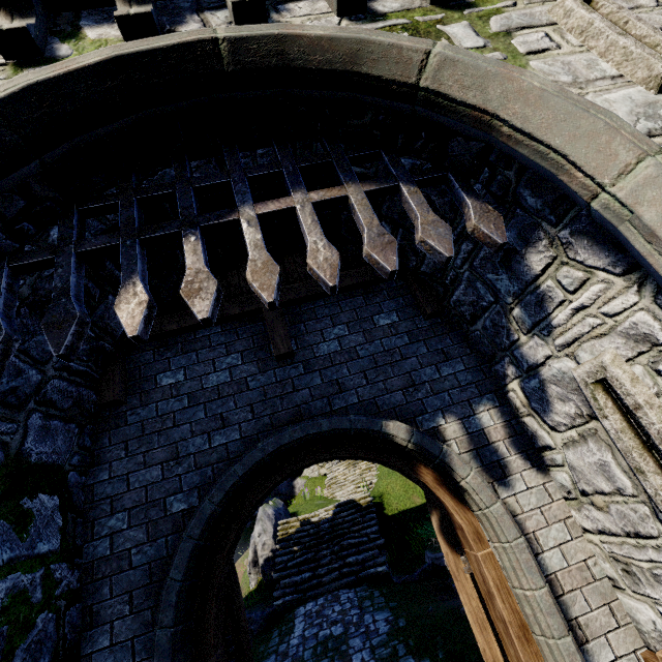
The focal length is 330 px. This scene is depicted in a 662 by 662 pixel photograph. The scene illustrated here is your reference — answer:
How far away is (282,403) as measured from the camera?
4.08 meters

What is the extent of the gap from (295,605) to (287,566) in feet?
4.97

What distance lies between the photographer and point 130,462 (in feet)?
12.4

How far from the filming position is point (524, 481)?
3.71 metres

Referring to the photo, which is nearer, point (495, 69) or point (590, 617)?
point (495, 69)

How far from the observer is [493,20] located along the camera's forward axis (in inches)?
129

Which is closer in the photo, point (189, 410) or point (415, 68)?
point (415, 68)

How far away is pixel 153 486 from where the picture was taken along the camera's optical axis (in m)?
3.66

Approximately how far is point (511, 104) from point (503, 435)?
11.0 ft

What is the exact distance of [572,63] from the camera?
2.92 m

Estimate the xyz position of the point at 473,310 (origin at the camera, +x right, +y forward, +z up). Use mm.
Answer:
(1811, 4215, 257)

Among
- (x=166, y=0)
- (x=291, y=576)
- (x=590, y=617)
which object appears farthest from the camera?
(x=291, y=576)

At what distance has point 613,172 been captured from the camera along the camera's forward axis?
6.83ft

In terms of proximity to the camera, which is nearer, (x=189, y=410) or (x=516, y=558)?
(x=516, y=558)

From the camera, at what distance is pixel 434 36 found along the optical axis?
3115 millimetres

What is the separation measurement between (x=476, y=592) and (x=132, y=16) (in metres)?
6.59

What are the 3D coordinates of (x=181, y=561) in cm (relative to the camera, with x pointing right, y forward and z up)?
(-141, 313, -218)

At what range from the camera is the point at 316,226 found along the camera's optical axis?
2836 mm

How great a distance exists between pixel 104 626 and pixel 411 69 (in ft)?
18.3

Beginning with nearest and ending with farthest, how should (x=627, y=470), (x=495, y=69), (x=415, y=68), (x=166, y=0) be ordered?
(x=495, y=69) → (x=415, y=68) → (x=627, y=470) → (x=166, y=0)

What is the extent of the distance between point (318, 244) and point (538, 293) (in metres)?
2.18

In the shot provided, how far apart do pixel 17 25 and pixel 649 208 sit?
16.0ft

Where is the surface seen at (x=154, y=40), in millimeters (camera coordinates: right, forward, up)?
(-1367, 2566, 2250)
